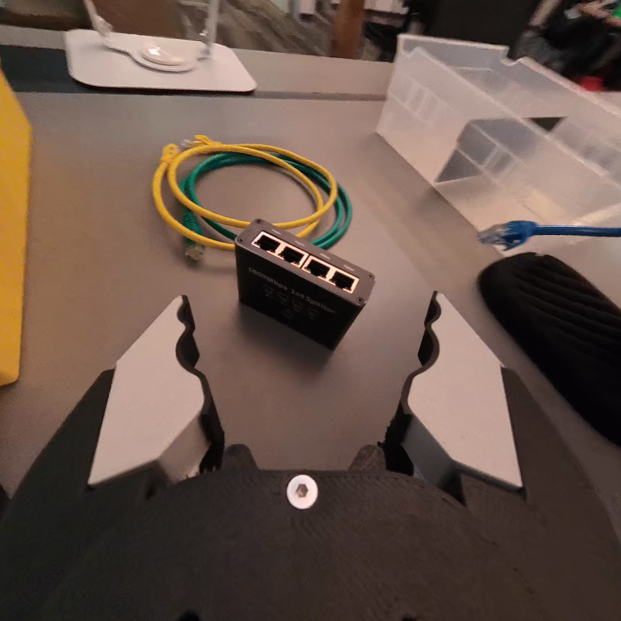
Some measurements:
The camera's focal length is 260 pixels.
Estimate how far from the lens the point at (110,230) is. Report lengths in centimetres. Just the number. 21.2
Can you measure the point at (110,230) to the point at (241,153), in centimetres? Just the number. 15.9
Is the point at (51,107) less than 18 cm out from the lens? No
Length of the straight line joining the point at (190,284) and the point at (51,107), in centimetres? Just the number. 27.6
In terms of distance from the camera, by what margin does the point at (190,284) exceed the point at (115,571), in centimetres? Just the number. 15.9
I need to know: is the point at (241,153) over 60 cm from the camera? No
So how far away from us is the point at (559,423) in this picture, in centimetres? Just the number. 19.9
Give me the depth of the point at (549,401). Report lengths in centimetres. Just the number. 20.7
